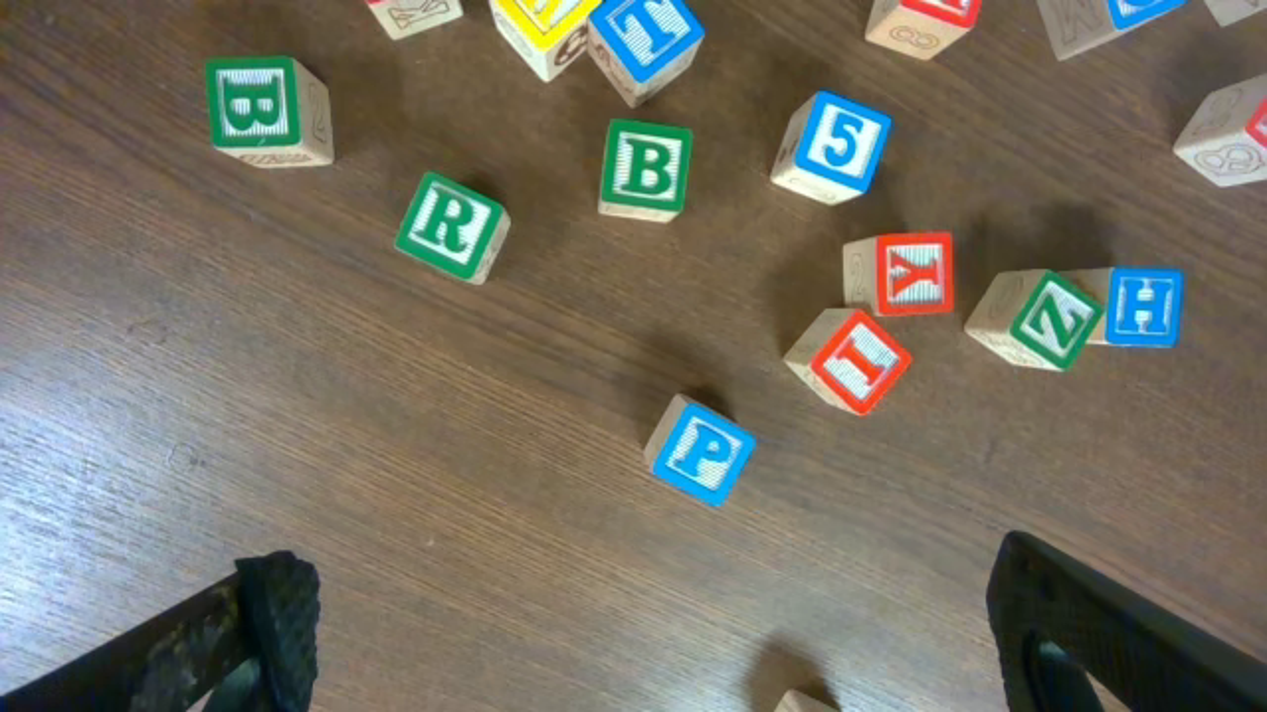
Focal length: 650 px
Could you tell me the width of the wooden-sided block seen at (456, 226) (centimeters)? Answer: 3.3
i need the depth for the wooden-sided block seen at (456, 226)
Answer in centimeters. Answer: 22.7
